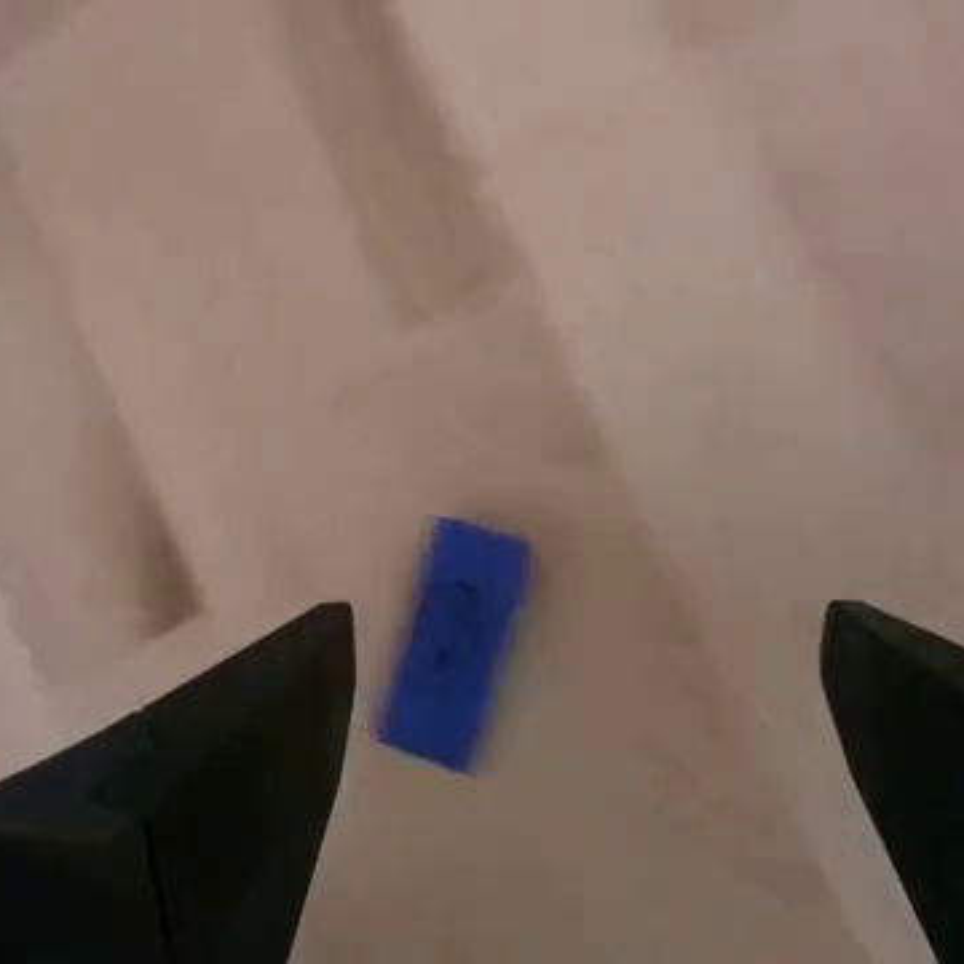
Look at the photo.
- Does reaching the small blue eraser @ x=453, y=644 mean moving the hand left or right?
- left
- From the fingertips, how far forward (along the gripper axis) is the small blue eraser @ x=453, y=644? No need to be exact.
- ~5 cm
